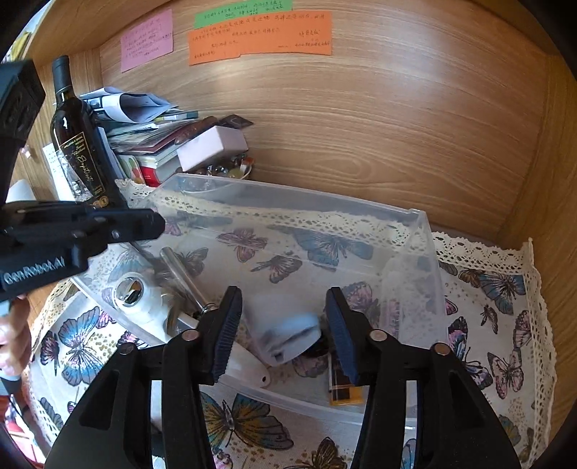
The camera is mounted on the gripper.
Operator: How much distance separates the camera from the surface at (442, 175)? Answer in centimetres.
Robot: 23.7 cm
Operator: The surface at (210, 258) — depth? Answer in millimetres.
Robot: 227 mm
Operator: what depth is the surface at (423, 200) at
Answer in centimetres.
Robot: 27.1 cm
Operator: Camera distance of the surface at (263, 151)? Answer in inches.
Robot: 12.1 in
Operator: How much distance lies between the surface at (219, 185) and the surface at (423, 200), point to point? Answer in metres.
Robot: 0.272 m
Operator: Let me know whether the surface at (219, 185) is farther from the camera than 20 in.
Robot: no
